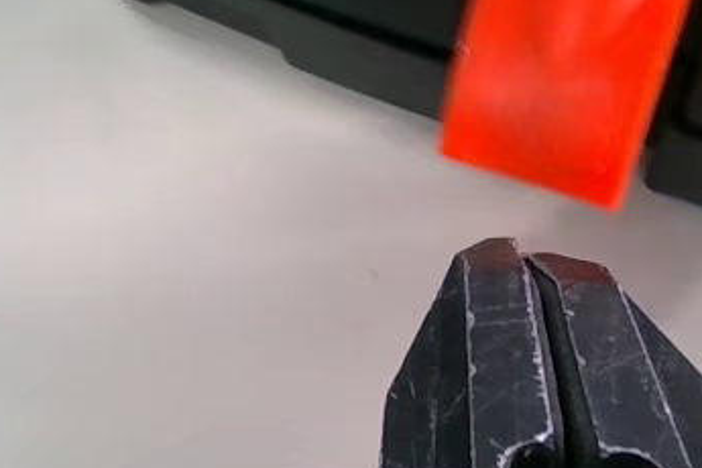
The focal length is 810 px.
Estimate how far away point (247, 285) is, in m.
0.148
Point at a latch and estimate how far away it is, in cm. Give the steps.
Position in the image: (570, 49)
Endpoints: (461, 19), (663, 83)
Size in the image = √((663 - 461)² + (83 - 19)²) = 212 px
Actual size ≈ 2.9 cm
Distance from the camera = focal length · actual size / size in the image = 810 · 2.9 / 212 = 11.1 cm
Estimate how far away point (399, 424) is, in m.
0.067
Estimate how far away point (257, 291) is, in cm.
14.8
